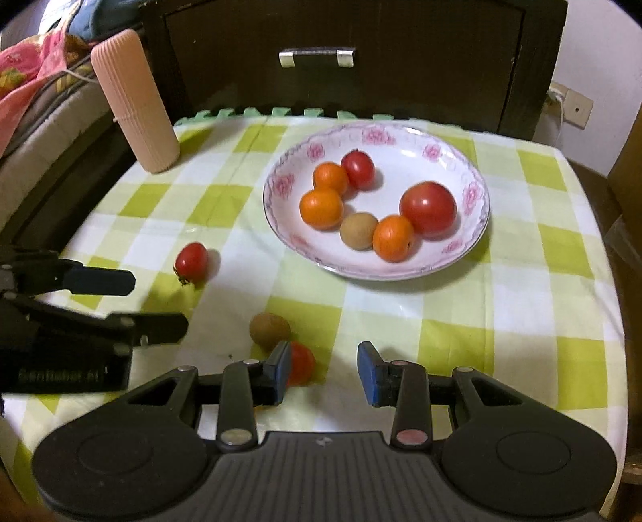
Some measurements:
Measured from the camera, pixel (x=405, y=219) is 200 mm away.
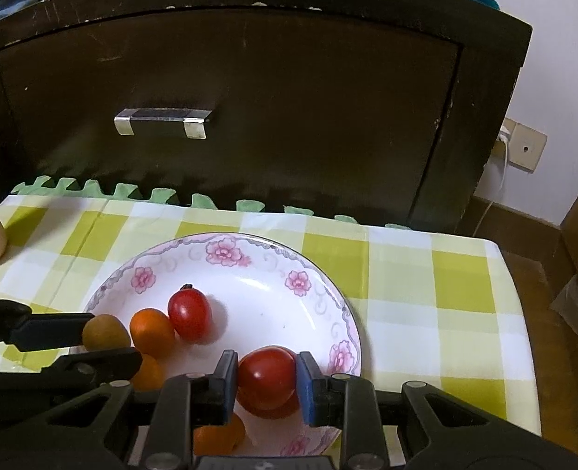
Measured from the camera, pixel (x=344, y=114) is 256 mm away.
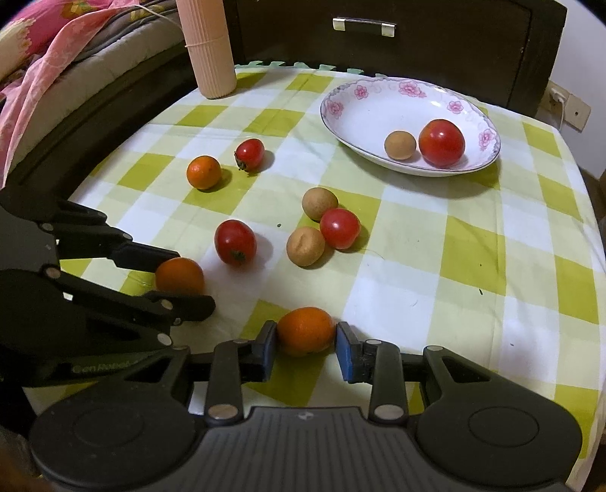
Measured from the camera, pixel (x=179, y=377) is 72 mm away.
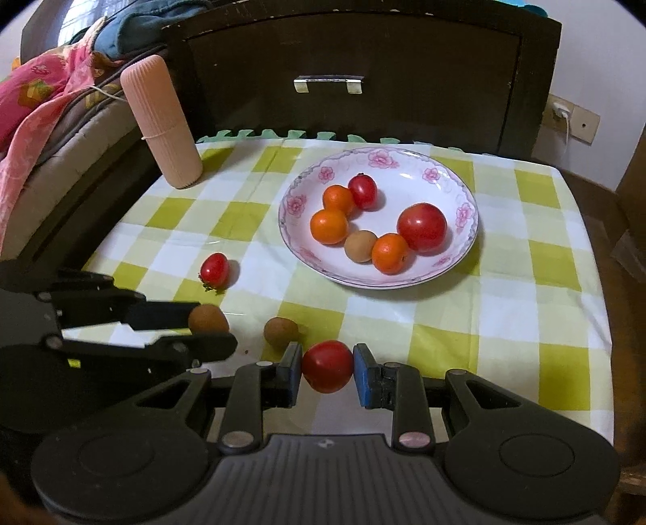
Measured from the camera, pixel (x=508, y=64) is 226 mm away.
